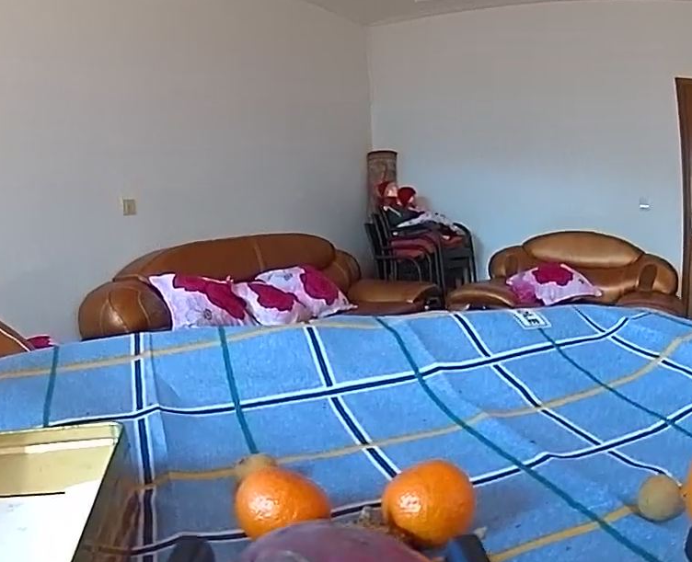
Query: From the camera, how far is point <688, 42>?
Result: 3.50 metres.
Query: Say which is nearer to the lens: point <535, 47> or point <655, 303>.
Result: Point <655, 303>.
Query: From the camera, how far is point <132, 226>?
Result: 2.94 metres.
Query: Depth of point <523, 486> from the viewer?
Result: 0.31 metres.
Query: Tell me whether point <362, 256> is closer to the camera than point <531, 405>. True or false?
Result: False.
